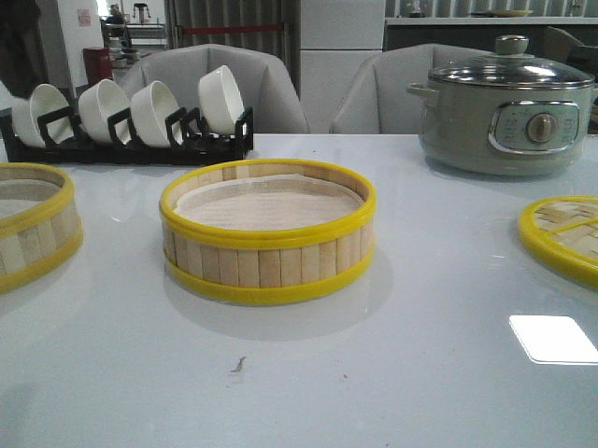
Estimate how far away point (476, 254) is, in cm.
48.7
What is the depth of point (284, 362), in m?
0.34
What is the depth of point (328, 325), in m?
0.38
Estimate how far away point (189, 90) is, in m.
1.09
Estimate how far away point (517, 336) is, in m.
0.36
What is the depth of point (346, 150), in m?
0.85
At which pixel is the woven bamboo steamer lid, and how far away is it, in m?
(562, 231), 0.474 m
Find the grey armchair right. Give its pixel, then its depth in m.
(379, 95), 1.080 m
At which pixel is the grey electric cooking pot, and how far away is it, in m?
(510, 112), 0.628 m
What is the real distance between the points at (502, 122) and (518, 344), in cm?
38.0
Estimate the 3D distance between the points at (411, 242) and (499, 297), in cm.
12.2
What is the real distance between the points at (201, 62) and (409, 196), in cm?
70.3
